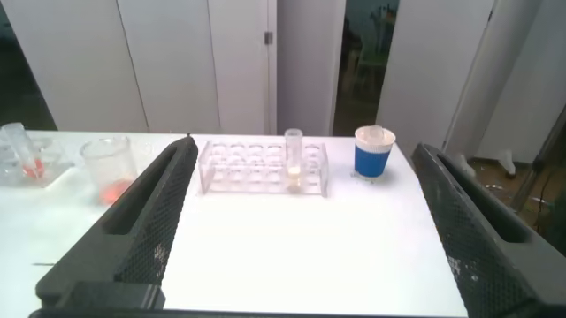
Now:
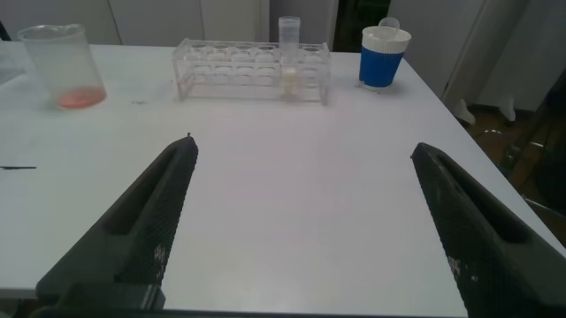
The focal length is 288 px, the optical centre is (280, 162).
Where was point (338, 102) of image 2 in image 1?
[336, 193]
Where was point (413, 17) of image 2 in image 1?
[408, 83]
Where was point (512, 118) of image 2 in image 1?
[512, 171]
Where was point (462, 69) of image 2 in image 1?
[458, 127]
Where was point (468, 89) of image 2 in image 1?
[466, 144]
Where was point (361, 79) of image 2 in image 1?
[356, 169]
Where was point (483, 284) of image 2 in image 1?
on the gripper
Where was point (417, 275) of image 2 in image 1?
out of view
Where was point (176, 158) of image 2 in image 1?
on the gripper
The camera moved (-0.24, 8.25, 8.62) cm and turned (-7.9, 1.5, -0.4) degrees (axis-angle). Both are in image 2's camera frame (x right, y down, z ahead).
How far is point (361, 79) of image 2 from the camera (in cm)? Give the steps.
In image 1: (356, 169)
Lens distortion: small
With the camera's turn undone = (356, 169) rotated by (7.9, -1.5, 0.4) degrees = (348, 130)
Parallax in y = 130 − 79 = 51 px
Pixels from centre = 130 − 162 = -32 px
Depth = (focal length × move down − pixels from centre × move ahead) / parallax = (288 × 8.25 − (-32) × 8.62) / 51 = (2376 − (-275.84)) / 51 = 2651.84 / 51 = 52.0 cm
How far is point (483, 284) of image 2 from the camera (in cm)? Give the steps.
In image 1: it moves with the camera, so can't triangulate
Depth ≈ 7.8 cm
